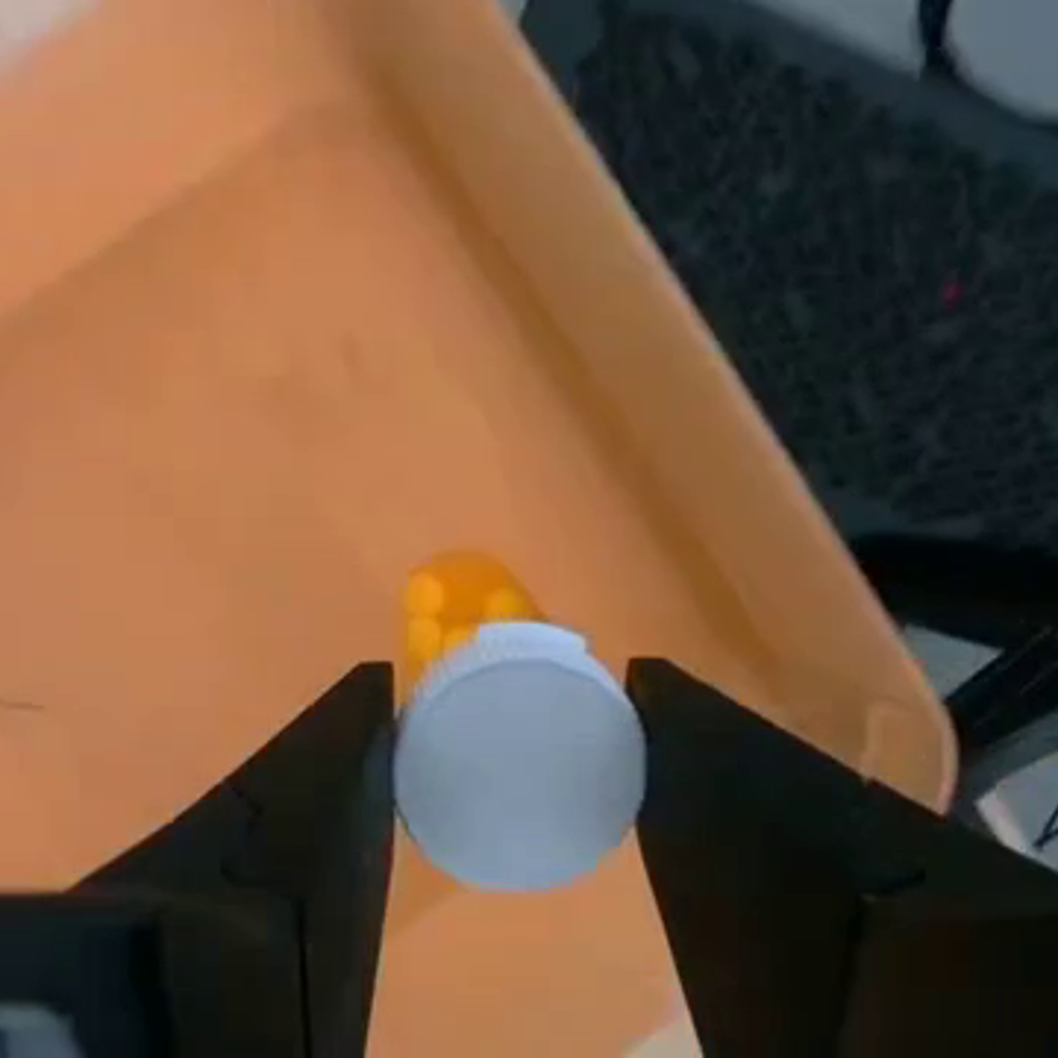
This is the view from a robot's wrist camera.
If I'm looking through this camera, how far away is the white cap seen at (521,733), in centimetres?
9.3 cm
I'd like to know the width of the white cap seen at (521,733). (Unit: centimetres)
2.5 cm
